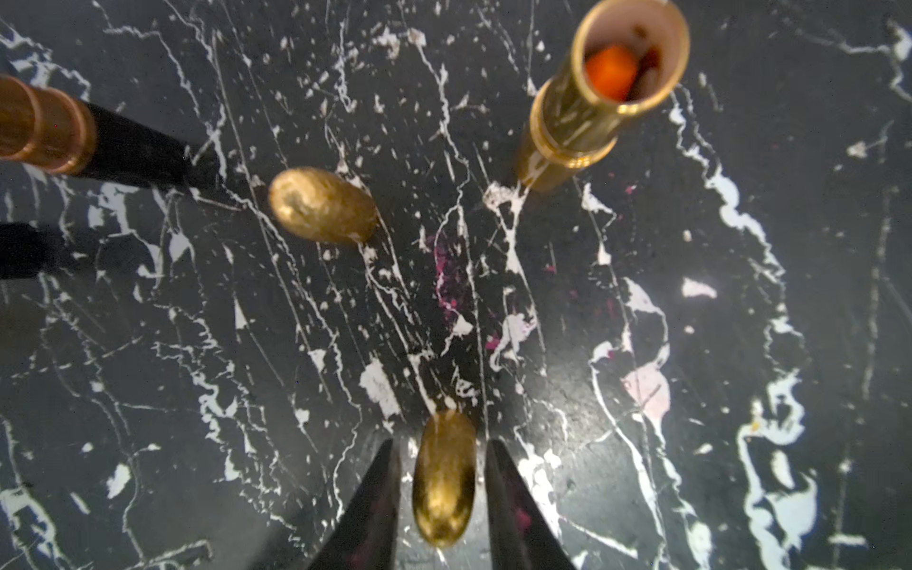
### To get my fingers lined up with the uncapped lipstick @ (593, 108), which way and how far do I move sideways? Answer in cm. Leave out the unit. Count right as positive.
+2.5

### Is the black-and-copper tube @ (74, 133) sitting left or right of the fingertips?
left

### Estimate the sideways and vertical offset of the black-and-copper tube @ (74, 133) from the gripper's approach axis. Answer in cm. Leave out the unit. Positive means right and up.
[-9.9, +8.2]

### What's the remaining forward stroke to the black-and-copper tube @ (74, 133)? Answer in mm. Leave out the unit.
30

